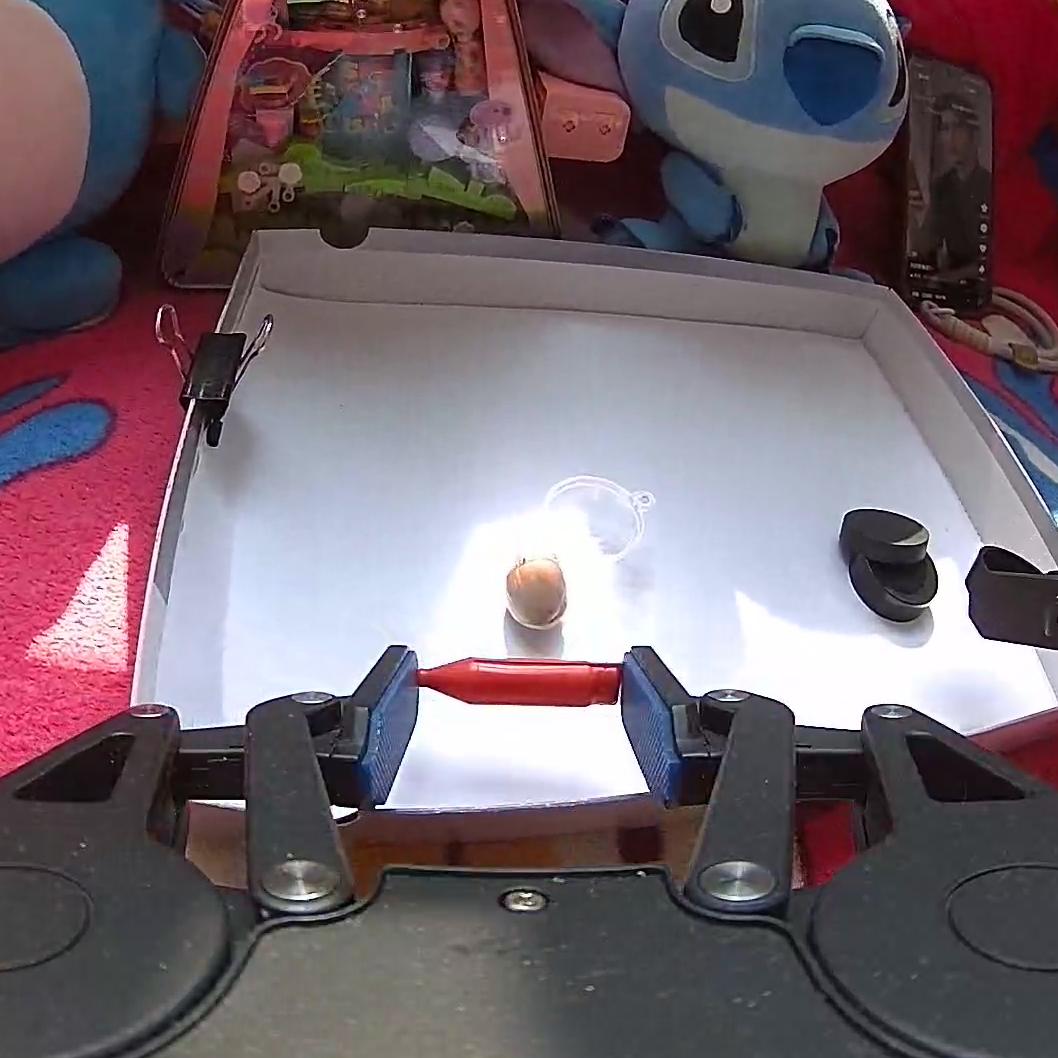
the brown nut grip opening:
1.7 cm.
distance camera to the white box:
31.1 cm.
